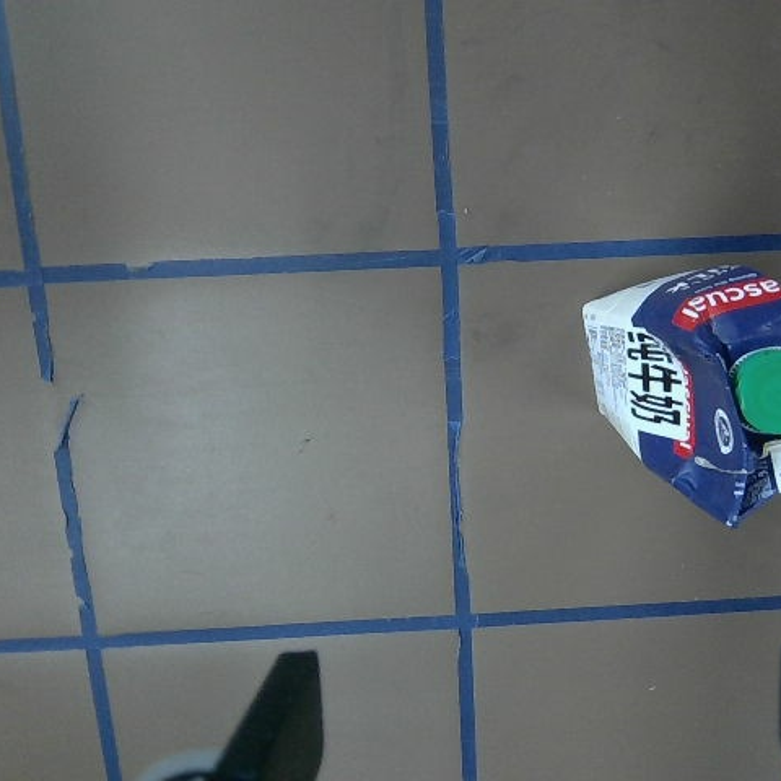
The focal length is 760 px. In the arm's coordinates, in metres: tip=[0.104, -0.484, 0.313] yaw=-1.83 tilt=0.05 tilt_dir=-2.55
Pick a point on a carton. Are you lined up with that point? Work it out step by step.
Carton: at (715, 391)
Going straight down, the gripper lands at: (490, 411)
Offset right in the picture ≈ 0.081 m
Offset up in the picture ≈ 0.036 m
Picture right, in the arm's axes = (cos(yaw), sin(yaw)) = (cos(-1.83), sin(-1.83)) = (-0.256, -0.967)
Picture up, in the arm's axes = (-sin(yaw), cos(yaw)) = (0.967, -0.256)
Move = offset right × picture right + offset up × picture up = 0.081 × (-0.256, -0.967) + 0.036 × (0.967, -0.256) = (0.014, -0.088) m
New position = tip + move = (0.104, -0.484) + (0.014, -0.088) = (0.118, -0.572) m
Length of the move = √(0.014² + (-0.088)²) = 0.089 m
Lined up (within 0.02 m)? 0.089 ≥ 0.02, so no
